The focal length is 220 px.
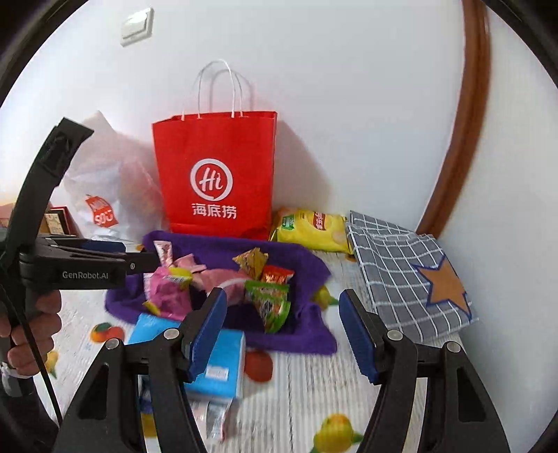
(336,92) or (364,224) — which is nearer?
(336,92)

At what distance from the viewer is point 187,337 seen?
0.231ft

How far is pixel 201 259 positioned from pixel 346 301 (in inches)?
14.44

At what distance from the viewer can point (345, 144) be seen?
1.410 feet

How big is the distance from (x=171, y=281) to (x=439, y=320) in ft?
1.512

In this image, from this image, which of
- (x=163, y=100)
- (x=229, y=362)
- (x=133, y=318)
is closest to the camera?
(x=229, y=362)

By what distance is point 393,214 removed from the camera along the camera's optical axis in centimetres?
54.4

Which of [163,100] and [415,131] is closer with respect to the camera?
[163,100]

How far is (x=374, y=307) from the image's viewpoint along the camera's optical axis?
32.1cm

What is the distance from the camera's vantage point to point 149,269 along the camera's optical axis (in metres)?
0.168

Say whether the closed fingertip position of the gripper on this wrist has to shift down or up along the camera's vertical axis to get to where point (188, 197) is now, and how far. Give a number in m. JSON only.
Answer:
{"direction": "up", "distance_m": 0.116}

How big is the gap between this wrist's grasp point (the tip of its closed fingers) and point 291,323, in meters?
0.197

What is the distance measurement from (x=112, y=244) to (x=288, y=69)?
1.363 ft

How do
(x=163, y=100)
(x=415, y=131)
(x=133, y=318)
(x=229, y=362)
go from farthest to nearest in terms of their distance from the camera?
(x=415, y=131) > (x=163, y=100) > (x=133, y=318) > (x=229, y=362)

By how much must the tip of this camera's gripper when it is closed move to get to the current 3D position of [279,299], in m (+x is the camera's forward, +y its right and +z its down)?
(0.161, -0.007, 0.050)

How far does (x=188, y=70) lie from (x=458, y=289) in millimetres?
745

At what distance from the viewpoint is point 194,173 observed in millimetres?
359

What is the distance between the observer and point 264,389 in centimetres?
23.3

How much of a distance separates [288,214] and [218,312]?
0.396 m

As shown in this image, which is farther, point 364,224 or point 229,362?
point 364,224

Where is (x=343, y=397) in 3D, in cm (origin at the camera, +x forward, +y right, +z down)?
(22.5, 8.1, 21.8)

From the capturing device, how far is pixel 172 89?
329 mm

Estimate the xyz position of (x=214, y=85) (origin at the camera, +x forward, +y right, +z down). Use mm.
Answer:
(339, -140, -307)

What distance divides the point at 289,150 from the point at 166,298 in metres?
0.374

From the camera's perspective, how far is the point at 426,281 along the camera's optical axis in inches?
15.18

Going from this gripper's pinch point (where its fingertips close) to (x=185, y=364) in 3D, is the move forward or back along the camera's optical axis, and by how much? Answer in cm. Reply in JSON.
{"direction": "back", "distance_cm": 6.9}

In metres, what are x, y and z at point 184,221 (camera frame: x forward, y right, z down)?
(0.425, -0.213, -0.034)
